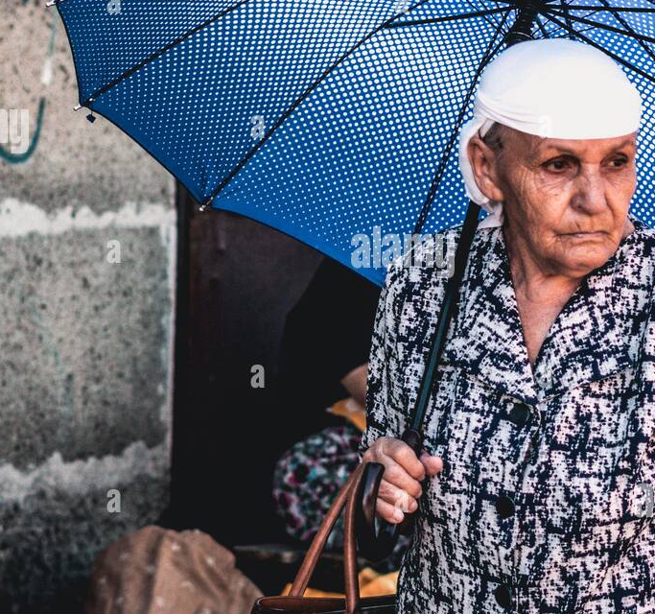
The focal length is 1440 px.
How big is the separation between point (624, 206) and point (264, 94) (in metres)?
0.90

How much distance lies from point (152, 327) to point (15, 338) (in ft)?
1.57

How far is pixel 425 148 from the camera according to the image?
2.74 m

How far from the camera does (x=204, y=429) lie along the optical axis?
507 centimetres

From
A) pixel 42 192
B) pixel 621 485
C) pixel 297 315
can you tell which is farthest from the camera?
pixel 42 192

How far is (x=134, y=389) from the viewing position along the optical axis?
4989 mm

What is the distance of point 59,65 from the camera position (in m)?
4.79

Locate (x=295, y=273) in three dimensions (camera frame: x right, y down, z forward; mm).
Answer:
(-112, -118, 5161)

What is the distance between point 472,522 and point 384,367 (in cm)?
34

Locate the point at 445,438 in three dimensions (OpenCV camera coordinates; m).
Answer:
(0.18, 0.20, 2.17)

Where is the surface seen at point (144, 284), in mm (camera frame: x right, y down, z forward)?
(-627, -77, 4984)

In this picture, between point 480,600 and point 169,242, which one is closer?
point 480,600

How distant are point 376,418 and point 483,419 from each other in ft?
0.88

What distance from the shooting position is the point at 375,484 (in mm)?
2147

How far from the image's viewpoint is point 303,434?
498 cm

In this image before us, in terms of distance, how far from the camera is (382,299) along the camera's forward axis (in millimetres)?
2381

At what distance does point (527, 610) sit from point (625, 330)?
433 millimetres

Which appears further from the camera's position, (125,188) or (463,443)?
(125,188)

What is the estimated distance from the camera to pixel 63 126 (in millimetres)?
4834

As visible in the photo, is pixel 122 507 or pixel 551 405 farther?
pixel 122 507

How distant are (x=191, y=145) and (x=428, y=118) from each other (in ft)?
1.55

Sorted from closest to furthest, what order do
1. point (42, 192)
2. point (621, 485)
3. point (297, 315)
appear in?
point (621, 485) → point (297, 315) → point (42, 192)

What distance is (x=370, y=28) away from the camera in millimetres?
2691
